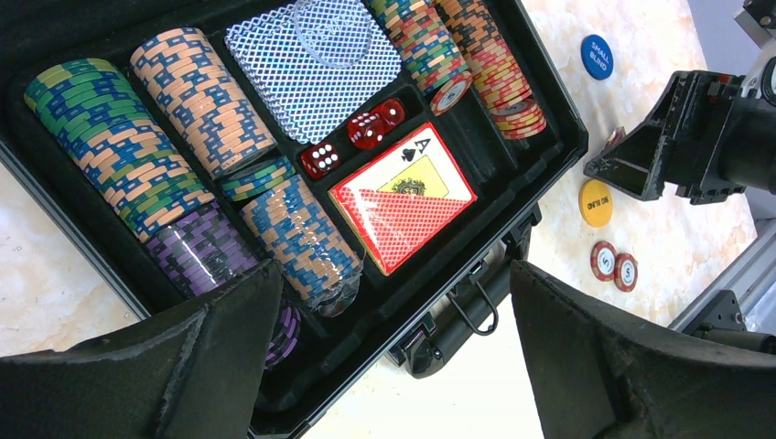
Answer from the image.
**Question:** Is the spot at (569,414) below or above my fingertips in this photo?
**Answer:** In the photo, the spot at (569,414) is below the fingertips.

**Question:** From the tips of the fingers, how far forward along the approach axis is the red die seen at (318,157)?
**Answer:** That'd be 101 mm.

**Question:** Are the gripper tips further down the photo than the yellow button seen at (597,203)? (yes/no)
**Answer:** Yes.

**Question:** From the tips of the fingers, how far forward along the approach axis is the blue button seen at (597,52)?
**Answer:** That'd be 322 mm.

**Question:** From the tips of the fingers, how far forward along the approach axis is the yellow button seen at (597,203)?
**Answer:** That'd be 184 mm.

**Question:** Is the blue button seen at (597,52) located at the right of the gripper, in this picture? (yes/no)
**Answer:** Yes.

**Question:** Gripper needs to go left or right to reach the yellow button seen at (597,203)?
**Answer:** Right, no doubt.

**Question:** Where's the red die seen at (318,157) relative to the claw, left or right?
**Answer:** Hmm, left.

